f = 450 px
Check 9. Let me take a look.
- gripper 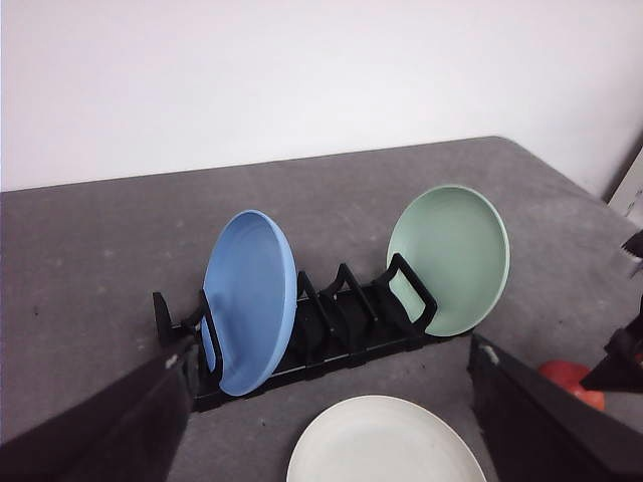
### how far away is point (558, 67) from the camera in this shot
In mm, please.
1091 millimetres

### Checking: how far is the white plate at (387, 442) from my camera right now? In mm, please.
500 millimetres

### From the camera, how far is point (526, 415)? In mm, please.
92 millimetres

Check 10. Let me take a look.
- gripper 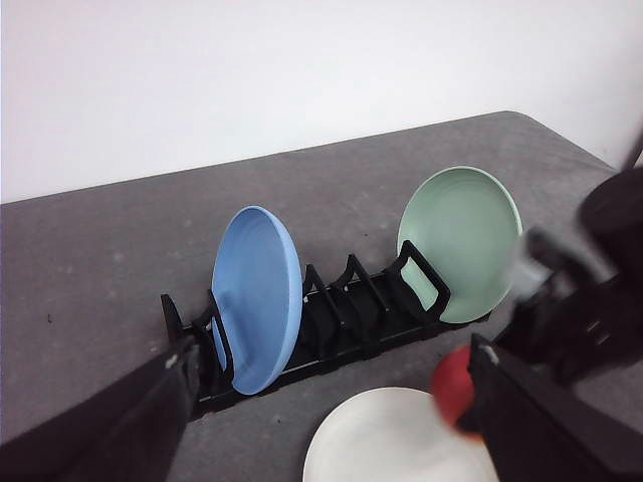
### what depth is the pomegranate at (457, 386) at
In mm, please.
396 millimetres

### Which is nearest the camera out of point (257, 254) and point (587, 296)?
point (587, 296)

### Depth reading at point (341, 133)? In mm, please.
955 millimetres

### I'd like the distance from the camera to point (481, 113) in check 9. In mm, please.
1093 millimetres

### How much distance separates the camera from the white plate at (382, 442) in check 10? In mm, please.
482 millimetres

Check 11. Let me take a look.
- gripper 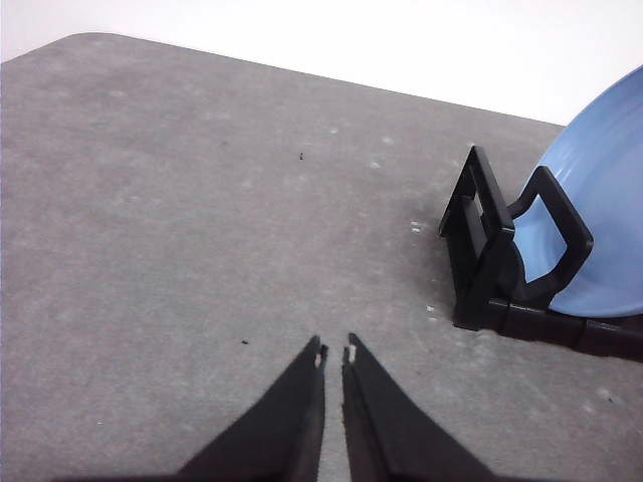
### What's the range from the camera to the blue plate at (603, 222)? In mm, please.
320 millimetres

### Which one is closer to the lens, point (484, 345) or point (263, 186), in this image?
point (484, 345)

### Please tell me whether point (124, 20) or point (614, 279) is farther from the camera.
point (124, 20)

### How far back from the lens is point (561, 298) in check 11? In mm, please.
290 millimetres

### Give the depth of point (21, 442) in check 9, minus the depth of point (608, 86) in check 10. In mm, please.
-1149 millimetres

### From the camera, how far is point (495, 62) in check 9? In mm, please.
1007 millimetres

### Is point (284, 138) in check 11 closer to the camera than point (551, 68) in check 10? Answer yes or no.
yes

